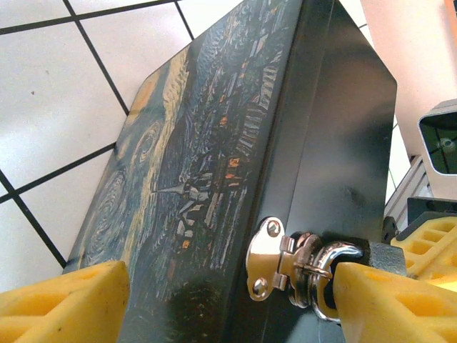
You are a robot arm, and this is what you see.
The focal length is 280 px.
In the plane perpendicular to the gripper's axis, the tool must move to align with the blue-and-yellow painted lid seen at (214, 164) by 0.7 centimetres to the left and 2.6 centimetres up.
The forward offset of the blue-and-yellow painted lid seen at (214, 164) from the gripper's fingertips along the approach axis is 3.2 centimetres.
